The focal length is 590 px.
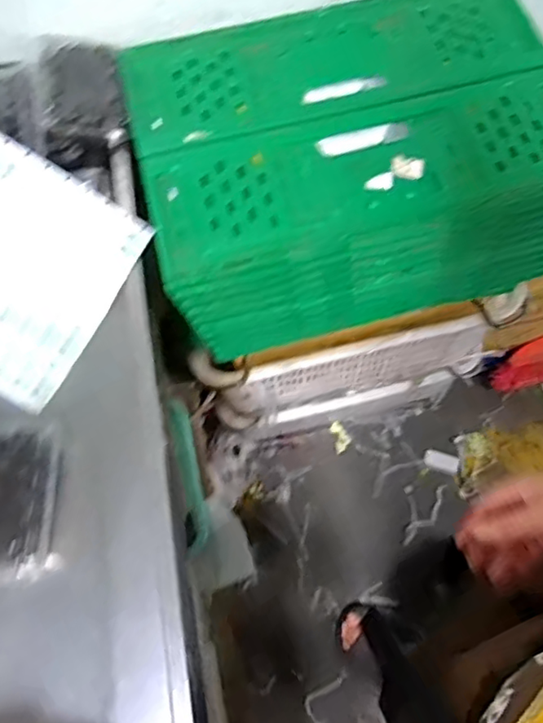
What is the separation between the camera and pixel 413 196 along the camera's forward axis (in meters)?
0.746

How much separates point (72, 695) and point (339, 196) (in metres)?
0.640

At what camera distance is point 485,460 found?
1.480 m

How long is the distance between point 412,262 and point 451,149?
0.517 feet

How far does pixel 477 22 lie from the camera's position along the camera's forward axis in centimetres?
81.5

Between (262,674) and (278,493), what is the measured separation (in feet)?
1.270

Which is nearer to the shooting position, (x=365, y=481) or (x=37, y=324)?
(x=37, y=324)

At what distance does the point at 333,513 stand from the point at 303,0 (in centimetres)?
109.0

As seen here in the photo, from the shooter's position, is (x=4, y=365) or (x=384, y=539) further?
(x=384, y=539)

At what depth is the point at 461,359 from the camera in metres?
1.288

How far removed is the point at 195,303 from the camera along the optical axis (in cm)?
78.0

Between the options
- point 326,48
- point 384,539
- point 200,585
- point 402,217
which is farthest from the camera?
point 384,539

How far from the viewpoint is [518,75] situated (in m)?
0.797

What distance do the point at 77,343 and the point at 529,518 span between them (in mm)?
572

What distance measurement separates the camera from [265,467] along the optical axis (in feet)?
4.932

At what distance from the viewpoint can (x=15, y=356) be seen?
30.80 inches

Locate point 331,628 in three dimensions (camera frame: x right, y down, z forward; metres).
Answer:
(0.138, 0.600, 1.385)

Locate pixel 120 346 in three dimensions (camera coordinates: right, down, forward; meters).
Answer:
(-0.192, -0.020, 0.765)

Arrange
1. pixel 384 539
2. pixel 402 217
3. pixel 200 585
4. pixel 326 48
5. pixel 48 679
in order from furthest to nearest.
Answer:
pixel 384 539 → pixel 200 585 → pixel 326 48 → pixel 402 217 → pixel 48 679

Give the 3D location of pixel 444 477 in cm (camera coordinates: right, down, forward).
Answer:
(42.8, 28.2, 146.7)

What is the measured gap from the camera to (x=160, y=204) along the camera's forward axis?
75.5 cm

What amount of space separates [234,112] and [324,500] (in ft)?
3.158
